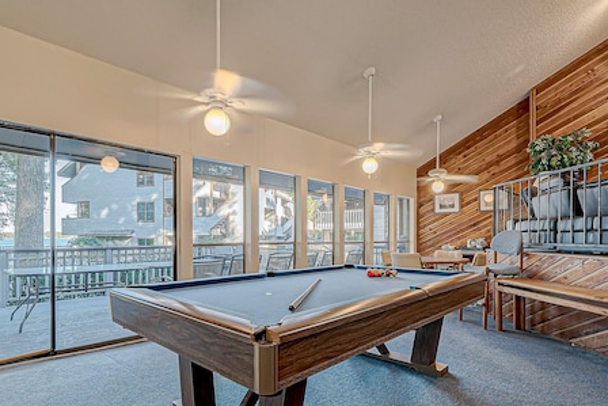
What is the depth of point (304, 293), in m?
2.043
